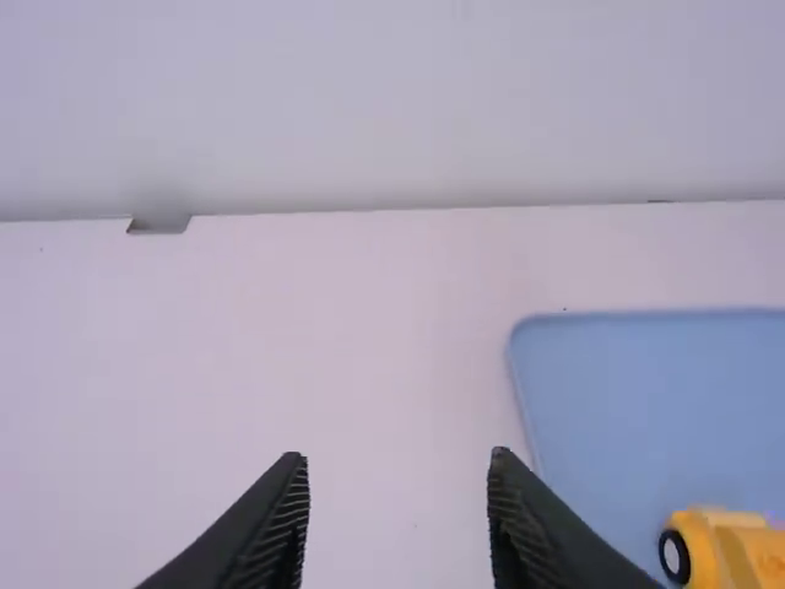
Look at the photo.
The lateral offset of the black wheel at <673, 557> from the gripper fingertips is 6.3 inches right.
In the gripper's forward direction, the gap from the tips to the black wheel at <673, 557> measures 4.4 inches.
